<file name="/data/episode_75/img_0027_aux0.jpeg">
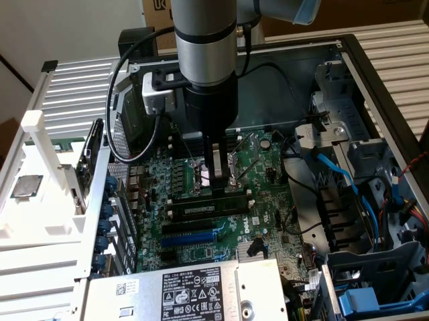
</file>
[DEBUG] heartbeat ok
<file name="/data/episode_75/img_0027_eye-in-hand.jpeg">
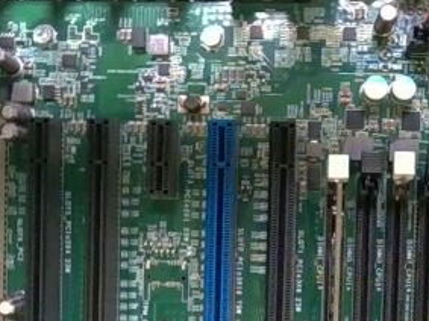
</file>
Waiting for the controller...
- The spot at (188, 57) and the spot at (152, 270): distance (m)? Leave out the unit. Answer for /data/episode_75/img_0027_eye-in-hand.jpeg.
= 0.075
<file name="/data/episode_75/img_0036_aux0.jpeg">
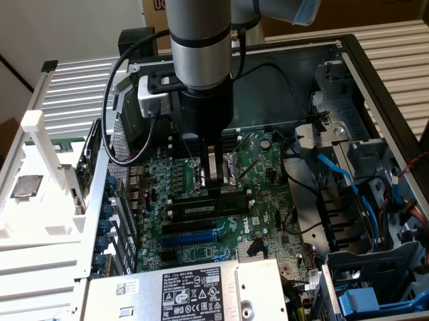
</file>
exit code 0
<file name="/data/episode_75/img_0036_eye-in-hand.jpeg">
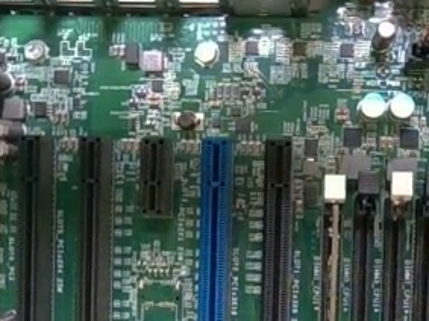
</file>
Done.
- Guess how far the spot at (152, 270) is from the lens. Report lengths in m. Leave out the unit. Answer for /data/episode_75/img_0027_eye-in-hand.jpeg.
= 0.210
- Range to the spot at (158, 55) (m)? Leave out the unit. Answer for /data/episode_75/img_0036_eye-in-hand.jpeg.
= 0.212
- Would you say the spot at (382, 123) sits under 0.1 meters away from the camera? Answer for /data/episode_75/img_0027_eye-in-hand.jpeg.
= nope
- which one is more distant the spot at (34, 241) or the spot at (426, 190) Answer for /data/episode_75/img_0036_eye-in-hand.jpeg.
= spot at (34, 241)
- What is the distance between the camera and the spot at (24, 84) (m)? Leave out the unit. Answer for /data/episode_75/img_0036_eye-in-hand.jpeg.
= 0.220
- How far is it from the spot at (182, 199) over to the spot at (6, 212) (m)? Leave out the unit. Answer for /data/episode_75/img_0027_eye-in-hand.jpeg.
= 0.062
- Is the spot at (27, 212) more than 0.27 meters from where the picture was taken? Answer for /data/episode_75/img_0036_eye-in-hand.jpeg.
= nope
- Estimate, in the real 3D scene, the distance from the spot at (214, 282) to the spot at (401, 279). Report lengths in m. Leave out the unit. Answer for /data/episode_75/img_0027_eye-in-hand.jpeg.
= 0.063
